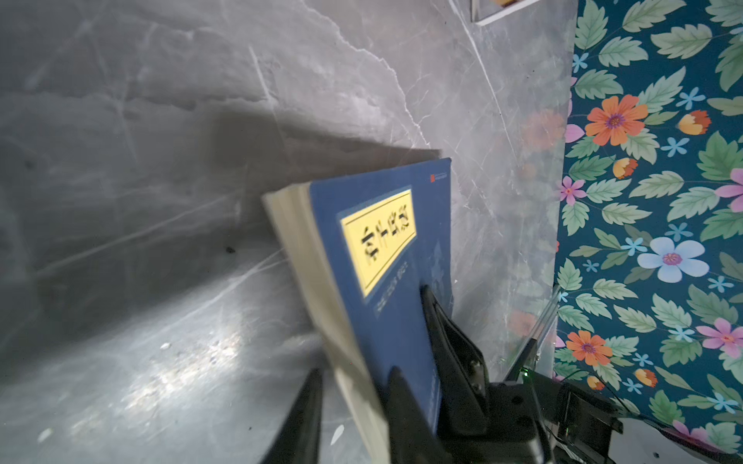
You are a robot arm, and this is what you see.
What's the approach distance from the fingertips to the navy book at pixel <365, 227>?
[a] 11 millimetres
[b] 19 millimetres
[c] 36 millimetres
c
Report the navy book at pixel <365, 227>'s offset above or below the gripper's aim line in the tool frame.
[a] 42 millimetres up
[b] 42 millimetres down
a
